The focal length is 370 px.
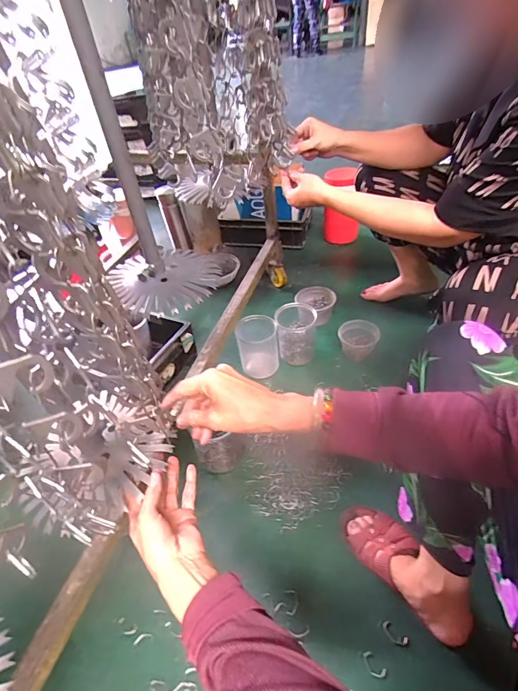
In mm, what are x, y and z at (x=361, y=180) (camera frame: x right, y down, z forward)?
(241, -387, 877)

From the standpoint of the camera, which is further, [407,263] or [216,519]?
[407,263]

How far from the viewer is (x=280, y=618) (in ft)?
1.943

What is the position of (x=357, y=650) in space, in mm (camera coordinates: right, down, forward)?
(146, 450, 550)

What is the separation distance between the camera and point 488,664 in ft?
1.737

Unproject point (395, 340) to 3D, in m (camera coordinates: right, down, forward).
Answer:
(0.377, -0.013, 1.032)

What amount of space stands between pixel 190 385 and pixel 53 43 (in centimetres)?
77.0

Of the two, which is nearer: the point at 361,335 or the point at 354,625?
the point at 354,625

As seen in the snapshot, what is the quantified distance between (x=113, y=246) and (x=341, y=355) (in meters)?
0.956

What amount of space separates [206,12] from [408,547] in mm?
872

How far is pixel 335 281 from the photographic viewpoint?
1.213 meters

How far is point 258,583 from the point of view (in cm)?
62.7

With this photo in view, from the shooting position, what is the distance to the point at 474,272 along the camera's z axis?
54.7cm

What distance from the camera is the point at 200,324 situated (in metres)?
1.171

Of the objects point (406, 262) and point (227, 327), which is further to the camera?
point (406, 262)

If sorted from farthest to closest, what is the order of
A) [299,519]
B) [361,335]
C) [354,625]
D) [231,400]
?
[361,335] > [299,519] > [354,625] > [231,400]

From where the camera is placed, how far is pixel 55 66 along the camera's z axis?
2.458 ft

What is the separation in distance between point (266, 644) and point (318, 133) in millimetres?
819

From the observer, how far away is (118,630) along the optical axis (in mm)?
604

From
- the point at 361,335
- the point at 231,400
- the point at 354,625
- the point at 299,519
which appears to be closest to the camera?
the point at 231,400

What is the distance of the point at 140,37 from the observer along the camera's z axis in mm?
611

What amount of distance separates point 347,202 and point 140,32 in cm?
44.4

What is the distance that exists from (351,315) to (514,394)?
2.645ft
